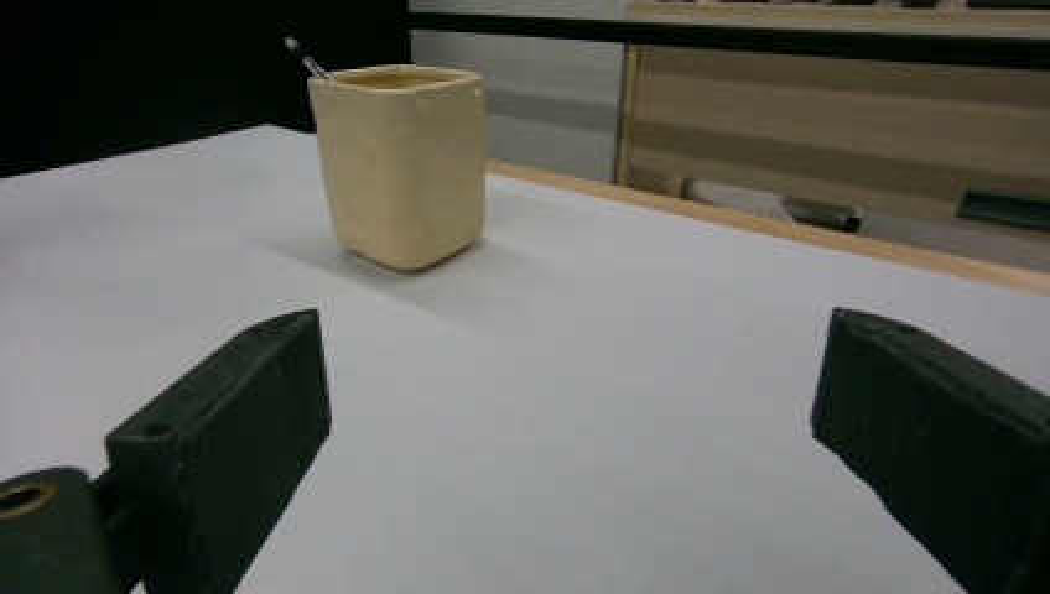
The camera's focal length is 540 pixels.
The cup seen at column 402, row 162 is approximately 9.7 centimeters in width.
